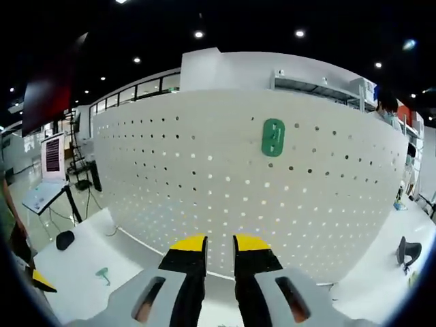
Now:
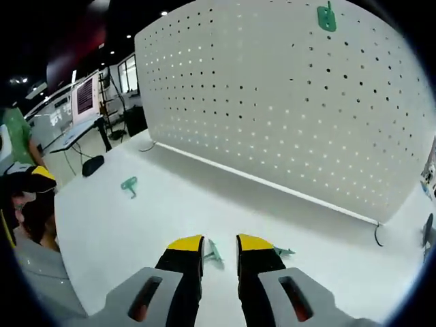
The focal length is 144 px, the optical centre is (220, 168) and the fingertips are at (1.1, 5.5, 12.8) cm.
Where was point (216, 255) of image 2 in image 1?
out of view
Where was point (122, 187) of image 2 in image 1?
[97, 274]
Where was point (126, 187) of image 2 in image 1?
[100, 274]
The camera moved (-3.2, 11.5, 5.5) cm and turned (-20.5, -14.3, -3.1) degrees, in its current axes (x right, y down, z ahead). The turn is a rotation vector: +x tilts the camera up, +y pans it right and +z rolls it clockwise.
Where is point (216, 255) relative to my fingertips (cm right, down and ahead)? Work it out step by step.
Same point in image 1: out of view, so can't triangulate
Estimated depth ≈ 17.0 cm
Right of the camera ≈ -0.5 cm
Down from the camera ≈ 11.7 cm
From the fingertips = (right, down, depth) - fingertips = (-0.5, 11.7, 17.0) - (1.1, 5.5, 12.8) = (-1.6, 6.2, 4.2) cm
If I closed now, would that point be between the fingertips? no
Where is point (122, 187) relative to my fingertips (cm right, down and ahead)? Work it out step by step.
Same point in image 1: (97, 274)
Lens distortion: too large to triangulate
Estimated depth ≈ 26.7 cm
Right of the camera ≈ -21.7 cm
Down from the camera ≈ 4.1 cm
From the fingertips = (right, down, depth) - fingertips = (-21.7, 4.1, 26.7) - (1.1, 5.5, 12.8) = (-22.8, -1.4, 13.9) cm
If I closed now, would that point be between the fingertips? no
